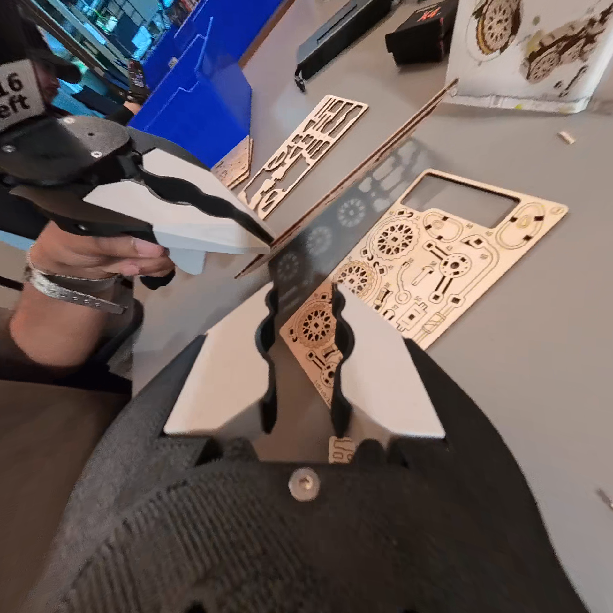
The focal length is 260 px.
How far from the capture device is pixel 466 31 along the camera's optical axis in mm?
158

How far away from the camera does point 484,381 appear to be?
0.404ft

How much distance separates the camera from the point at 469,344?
13.3 cm

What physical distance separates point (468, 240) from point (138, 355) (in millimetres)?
385

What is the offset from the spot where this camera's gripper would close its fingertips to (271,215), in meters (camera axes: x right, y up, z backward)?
(-0.038, 0.086, -0.132)

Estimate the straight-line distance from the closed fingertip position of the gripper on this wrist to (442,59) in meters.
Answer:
0.246

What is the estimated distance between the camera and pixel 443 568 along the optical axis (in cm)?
4.0

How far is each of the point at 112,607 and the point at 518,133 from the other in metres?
0.253

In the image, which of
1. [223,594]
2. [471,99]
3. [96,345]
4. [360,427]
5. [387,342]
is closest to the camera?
[223,594]

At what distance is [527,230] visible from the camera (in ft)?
0.446

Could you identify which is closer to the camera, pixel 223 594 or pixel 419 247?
pixel 223 594

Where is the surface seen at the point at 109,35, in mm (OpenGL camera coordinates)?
(-3167, 4357, -4131)

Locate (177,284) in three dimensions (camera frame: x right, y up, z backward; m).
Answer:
(-0.178, 0.030, -0.354)

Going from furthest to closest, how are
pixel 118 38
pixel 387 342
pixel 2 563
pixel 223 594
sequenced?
pixel 118 38 → pixel 2 563 → pixel 387 342 → pixel 223 594

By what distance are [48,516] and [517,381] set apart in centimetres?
35.8

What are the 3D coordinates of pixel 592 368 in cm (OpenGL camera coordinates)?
(11.6, -2.5, -10.5)

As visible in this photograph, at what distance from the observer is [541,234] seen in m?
0.132

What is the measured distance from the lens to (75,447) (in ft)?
0.846

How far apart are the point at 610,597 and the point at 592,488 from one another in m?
0.030

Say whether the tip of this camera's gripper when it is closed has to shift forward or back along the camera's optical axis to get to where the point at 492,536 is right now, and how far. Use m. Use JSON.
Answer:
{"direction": "back", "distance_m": 0.109}

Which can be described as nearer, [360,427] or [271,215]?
[360,427]

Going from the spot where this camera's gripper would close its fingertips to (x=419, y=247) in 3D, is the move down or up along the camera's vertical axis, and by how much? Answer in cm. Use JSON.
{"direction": "up", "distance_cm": 2.4}

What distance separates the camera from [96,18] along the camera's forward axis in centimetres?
401.2

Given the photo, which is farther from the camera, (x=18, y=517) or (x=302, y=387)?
(x=18, y=517)

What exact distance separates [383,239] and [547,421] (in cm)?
13.2

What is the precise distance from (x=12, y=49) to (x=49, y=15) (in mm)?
6484

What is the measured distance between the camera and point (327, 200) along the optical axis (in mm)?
168
